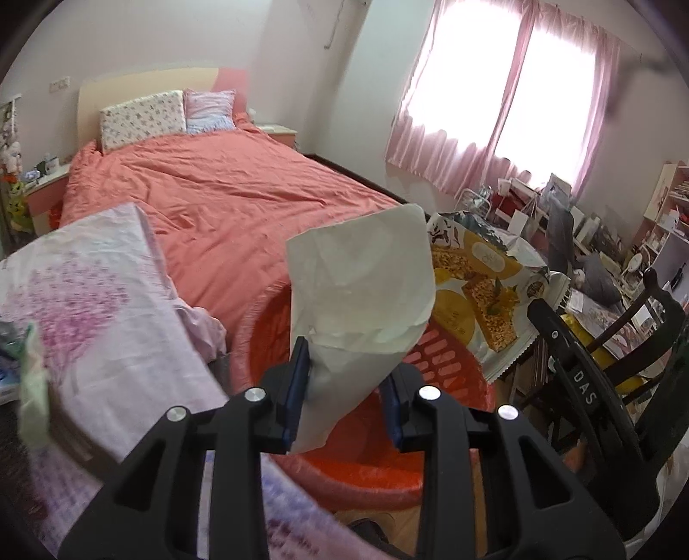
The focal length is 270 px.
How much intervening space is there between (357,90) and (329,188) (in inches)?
73.83

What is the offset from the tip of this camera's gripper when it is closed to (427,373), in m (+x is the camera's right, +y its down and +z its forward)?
(0.111, 0.086, 0.194)

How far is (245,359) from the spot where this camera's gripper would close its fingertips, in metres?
0.108

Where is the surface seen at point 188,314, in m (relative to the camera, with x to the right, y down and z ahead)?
(-0.259, 0.054, 0.388)

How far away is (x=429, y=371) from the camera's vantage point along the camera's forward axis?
0.324m

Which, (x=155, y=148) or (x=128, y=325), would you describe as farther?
(x=155, y=148)

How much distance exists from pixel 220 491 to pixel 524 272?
191 millimetres

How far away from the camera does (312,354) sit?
10.1 centimetres

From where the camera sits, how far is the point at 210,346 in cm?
42.0

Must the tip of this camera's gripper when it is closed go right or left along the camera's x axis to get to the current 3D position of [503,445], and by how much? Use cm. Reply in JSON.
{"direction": "right", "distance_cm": 4.2}

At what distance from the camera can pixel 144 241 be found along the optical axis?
0.837ft

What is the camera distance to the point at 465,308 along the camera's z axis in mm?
180

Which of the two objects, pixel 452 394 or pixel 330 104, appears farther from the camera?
pixel 330 104

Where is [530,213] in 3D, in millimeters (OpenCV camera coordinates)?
(1176, -429, 1327)

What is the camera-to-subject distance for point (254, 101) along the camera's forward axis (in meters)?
1.902

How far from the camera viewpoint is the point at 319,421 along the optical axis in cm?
10.9

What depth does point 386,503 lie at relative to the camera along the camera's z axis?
0.447ft

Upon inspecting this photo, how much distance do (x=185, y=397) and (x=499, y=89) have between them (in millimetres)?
2347

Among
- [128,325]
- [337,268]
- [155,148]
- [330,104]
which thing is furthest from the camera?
[330,104]

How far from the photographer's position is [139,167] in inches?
37.32

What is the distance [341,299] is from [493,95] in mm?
2255

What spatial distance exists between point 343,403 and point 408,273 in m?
0.059

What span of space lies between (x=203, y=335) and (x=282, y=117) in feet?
8.330

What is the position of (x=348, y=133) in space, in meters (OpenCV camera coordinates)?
(0.056, -1.543, 2.460)

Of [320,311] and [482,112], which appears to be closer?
[320,311]

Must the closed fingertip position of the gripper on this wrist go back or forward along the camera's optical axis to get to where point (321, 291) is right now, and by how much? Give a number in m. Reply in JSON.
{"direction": "back", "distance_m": 0.026}

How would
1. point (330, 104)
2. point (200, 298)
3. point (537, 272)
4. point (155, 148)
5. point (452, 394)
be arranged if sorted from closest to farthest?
point (537, 272)
point (452, 394)
point (200, 298)
point (155, 148)
point (330, 104)
